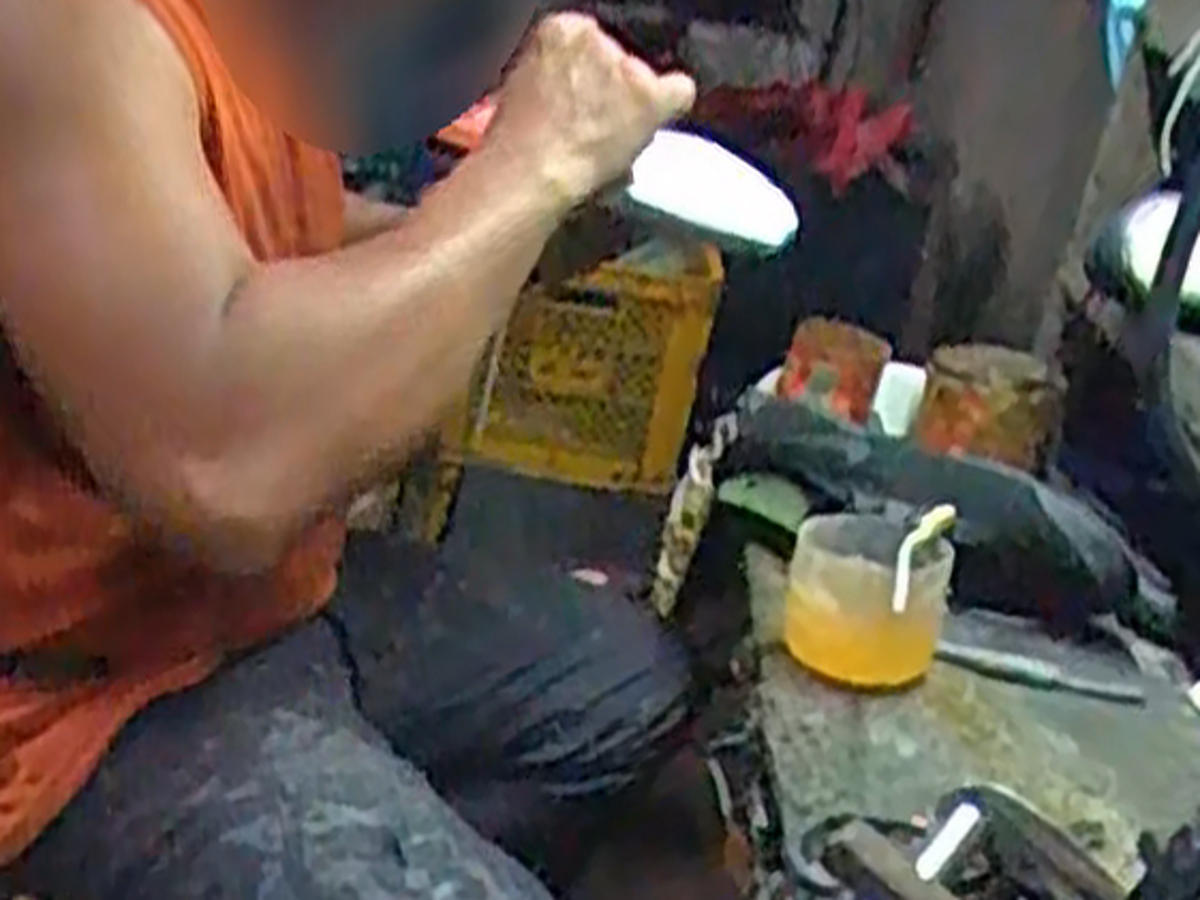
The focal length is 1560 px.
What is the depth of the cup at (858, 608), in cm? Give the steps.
Opposite edges: (868, 513), (868, 689)
Real span ≈ 10.5 cm
Span in the image = 689 − 513 = 176 px
Distance = focal length × real span ÷ span in the image = 1560 × 10.5 ÷ 176 = 93.1 cm
